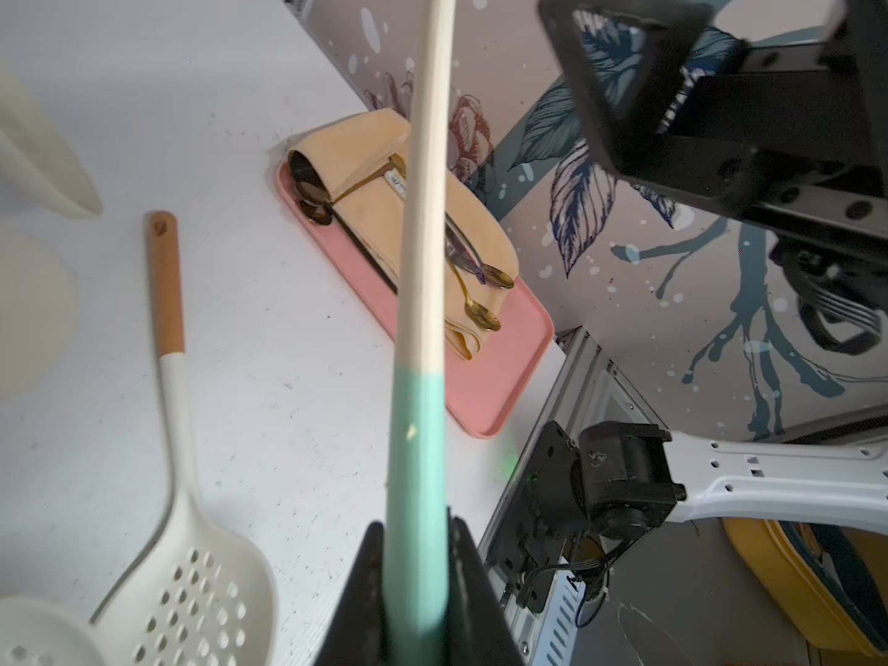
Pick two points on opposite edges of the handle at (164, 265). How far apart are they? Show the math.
Actual span ≈ 11.8 cm
Edge pixels: (161, 211), (170, 352)
Span in the image = √((170 - 161)² + (352 - 211)²) = 141 px
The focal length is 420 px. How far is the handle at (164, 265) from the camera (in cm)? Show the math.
Depth = focal length × actual span / span in the image = 420 × 11.8 / 141 = 35.1 cm
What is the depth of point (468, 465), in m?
0.441
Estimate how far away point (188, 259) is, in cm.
37.5
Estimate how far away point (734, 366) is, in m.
0.607
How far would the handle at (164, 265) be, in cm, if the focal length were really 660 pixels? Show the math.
Depth = focal length × actual span / span in the image = 660 × 11.8 / 141 = 55.2 cm
